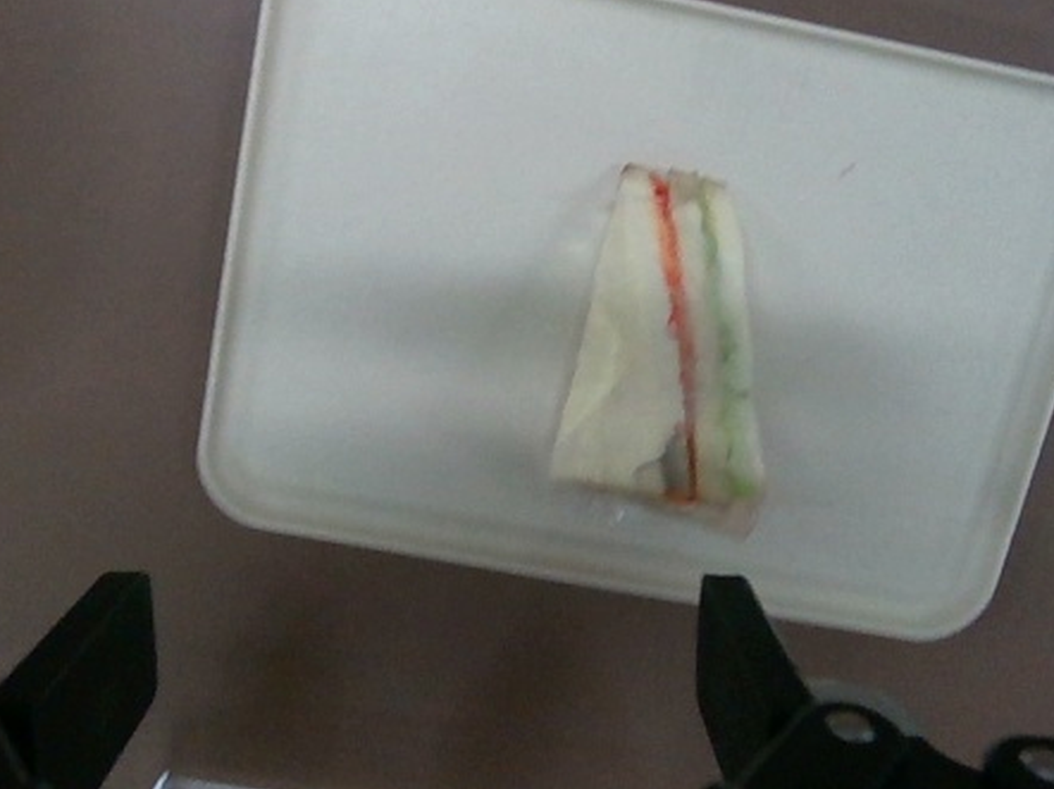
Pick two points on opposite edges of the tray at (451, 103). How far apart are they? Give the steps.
Real span ≈ 26.6 cm
Edge pixels: (596, 584), (712, 5)
Span in pixels = √((712 - 596)² + (584 - 5)²) = 591 px
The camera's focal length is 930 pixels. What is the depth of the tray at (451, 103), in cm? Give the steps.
Distance = focal length × real span / span in pixels = 930 × 26.6 / 591 = 41.9 cm
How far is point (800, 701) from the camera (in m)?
0.113
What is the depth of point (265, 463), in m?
0.422
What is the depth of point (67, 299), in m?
0.407
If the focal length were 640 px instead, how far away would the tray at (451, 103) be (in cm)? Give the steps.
Distance = focal length × real span / span in pixels = 640 × 26.6 / 591 = 28.8 cm
